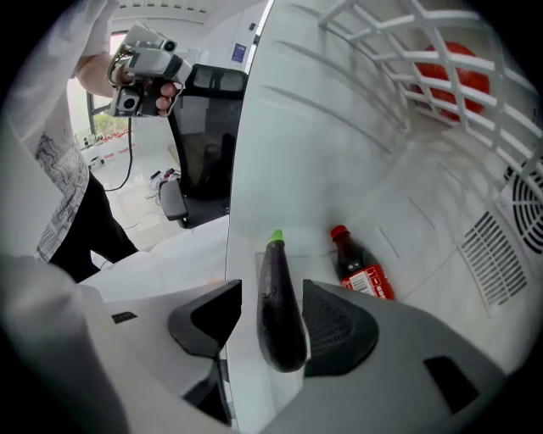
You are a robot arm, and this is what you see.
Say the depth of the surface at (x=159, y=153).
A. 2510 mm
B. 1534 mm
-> B
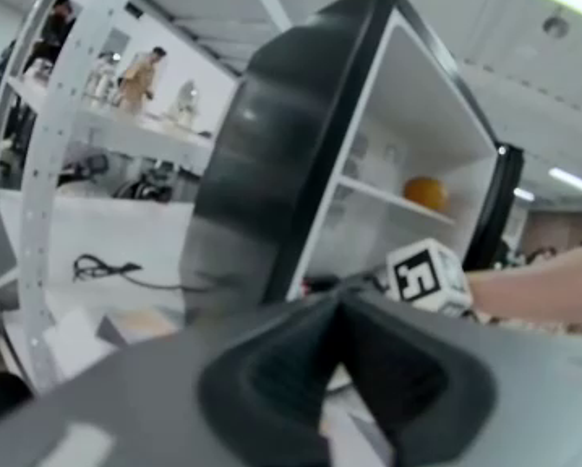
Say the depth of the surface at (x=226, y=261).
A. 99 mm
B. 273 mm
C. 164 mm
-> B
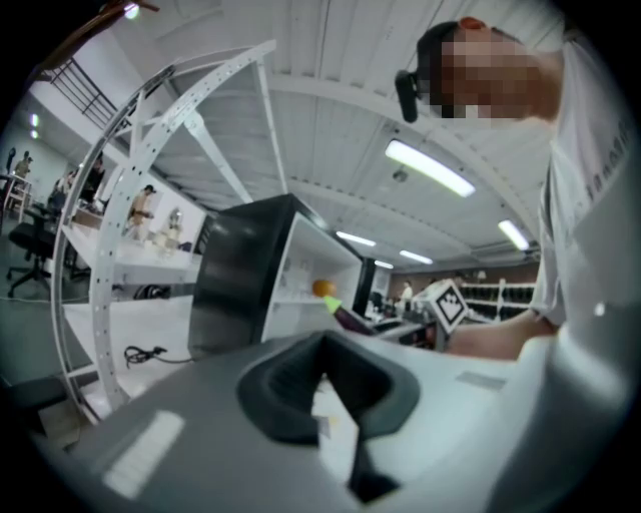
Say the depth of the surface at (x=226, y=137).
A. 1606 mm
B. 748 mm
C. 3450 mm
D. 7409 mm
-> B
